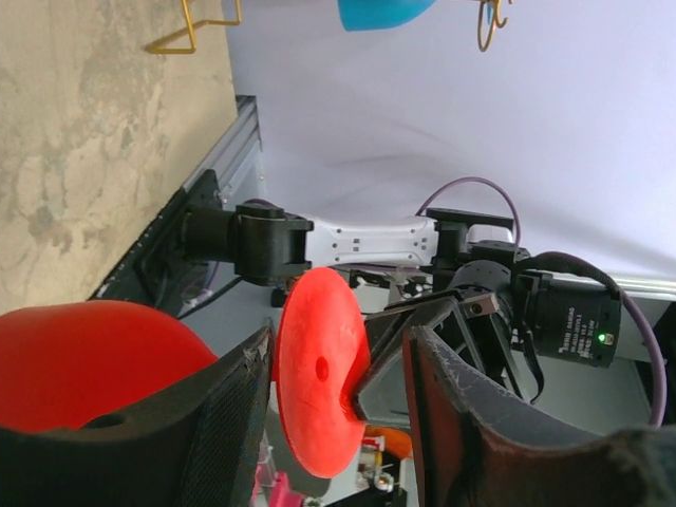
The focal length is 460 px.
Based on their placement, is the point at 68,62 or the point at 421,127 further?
the point at 421,127

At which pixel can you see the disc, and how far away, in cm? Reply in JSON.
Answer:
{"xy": [319, 370], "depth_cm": 16.3}

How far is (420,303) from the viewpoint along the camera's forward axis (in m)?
0.254

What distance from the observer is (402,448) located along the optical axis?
9.221 ft

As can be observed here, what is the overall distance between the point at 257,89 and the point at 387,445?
101.32 inches

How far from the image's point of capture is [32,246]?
1.141 ft

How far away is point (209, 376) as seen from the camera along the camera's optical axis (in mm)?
100

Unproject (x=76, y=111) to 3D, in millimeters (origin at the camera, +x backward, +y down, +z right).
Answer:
(-378, -114, -208)

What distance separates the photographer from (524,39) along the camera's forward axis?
62.3 centimetres

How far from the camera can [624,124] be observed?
2.193 feet

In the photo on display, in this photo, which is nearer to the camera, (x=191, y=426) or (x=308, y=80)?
(x=191, y=426)

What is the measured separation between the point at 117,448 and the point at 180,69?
550mm

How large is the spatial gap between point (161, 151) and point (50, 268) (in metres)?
0.190

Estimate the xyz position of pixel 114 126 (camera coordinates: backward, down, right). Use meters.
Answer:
(-0.427, -0.116, -0.202)

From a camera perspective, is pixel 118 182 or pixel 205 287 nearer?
pixel 118 182

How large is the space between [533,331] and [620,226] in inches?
24.58

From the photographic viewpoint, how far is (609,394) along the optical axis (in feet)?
7.894

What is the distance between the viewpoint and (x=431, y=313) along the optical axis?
0.230 meters
